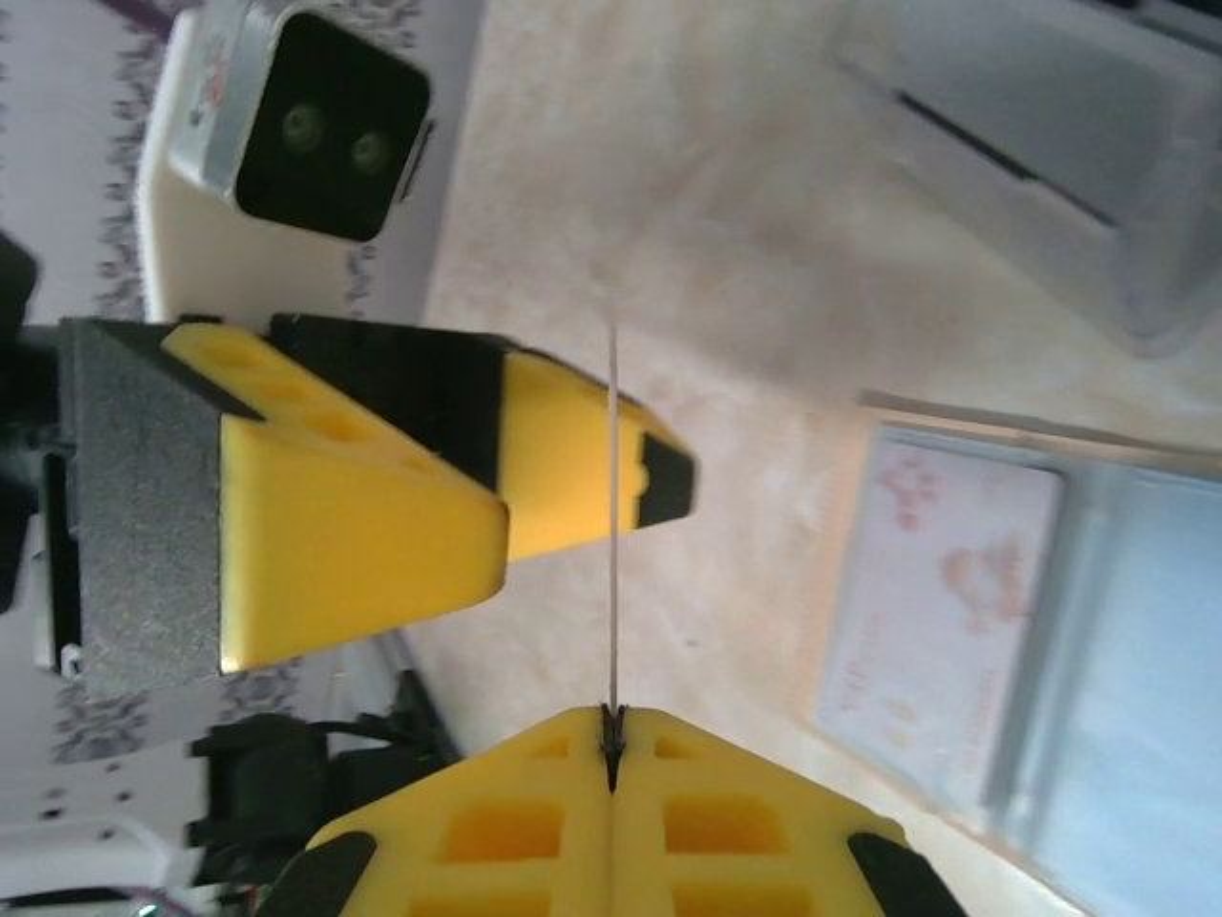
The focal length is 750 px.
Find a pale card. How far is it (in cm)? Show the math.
Pixel: (936, 612)
Opposite edges: (890, 766), (971, 458)
Size in the image = √((971 - 890)² + (766 - 458)²) = 318 px
True size ≈ 8.9 cm
Depth = focal length · true size / size in the image = 750 · 8.9 / 318 = 21.0 cm
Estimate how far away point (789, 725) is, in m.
0.250
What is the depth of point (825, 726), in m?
0.233
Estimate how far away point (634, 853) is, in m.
0.060
